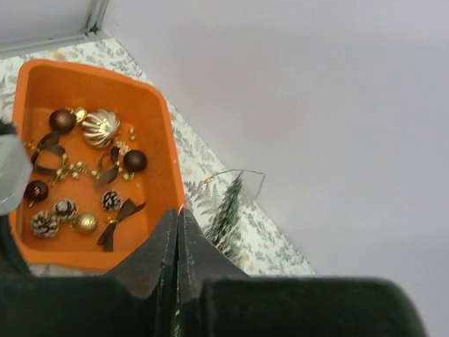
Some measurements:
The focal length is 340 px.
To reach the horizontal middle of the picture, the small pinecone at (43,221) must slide right.
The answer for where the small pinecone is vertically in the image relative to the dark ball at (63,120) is down.
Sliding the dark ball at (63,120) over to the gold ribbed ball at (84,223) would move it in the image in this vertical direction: down.
